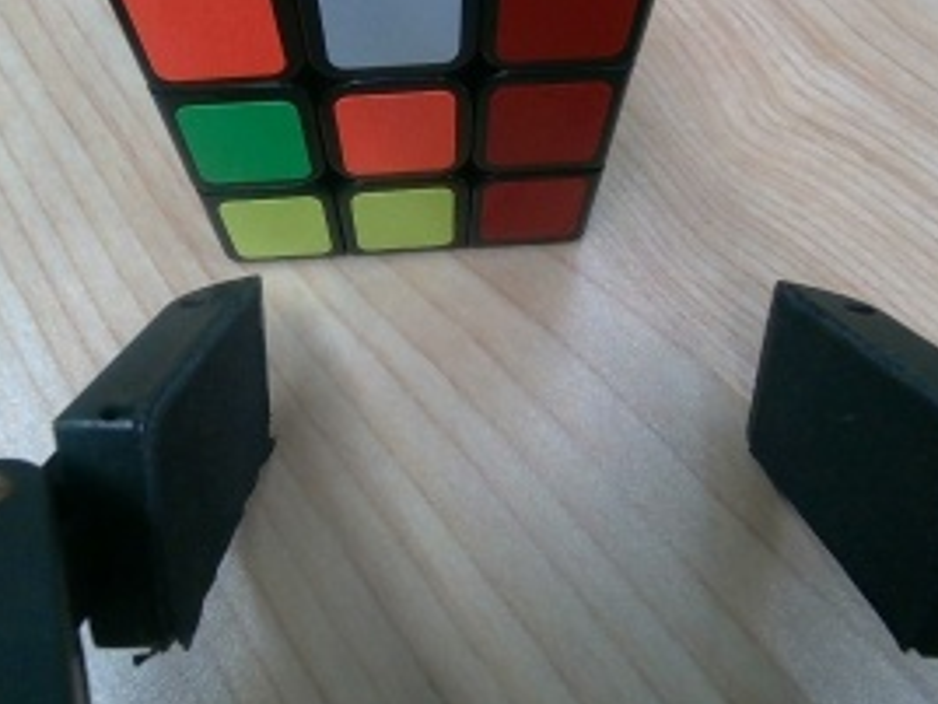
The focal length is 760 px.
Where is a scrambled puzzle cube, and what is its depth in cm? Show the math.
Position in the image: (383, 29)
Endpoints: (145, 70), (628, 70)
Size in pixels = 628 - 145 = 483 px
Actual size ≈ 4.8 cm
Distance = focal length · actual size / size in pixels = 760 · 4.8 / 483 = 7.6 cm
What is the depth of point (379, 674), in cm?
9.0
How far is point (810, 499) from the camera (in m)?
0.081
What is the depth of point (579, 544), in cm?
9.7
